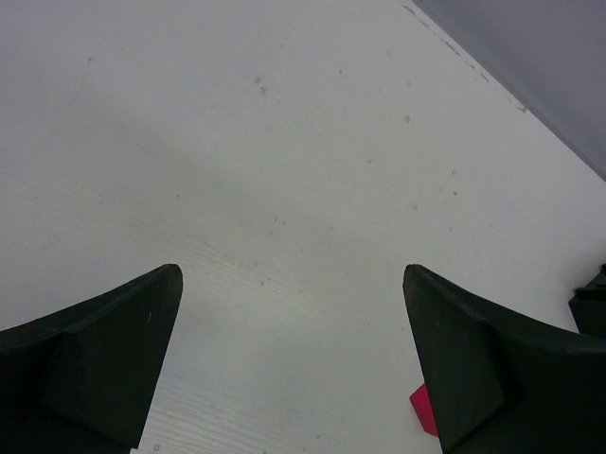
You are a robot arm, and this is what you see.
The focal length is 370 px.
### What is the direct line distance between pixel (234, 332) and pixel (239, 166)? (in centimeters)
14.4

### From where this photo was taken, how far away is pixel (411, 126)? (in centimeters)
44.0

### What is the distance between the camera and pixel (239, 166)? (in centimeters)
33.1

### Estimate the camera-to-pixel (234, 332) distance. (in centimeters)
30.5

